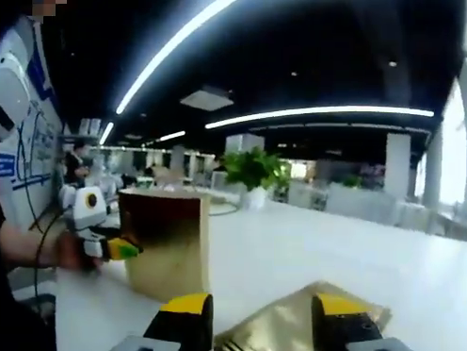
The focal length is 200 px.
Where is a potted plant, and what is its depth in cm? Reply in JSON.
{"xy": [253, 168], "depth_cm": 95.6}
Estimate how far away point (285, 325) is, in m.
0.173
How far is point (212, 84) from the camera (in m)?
3.420
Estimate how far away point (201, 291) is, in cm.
22.6
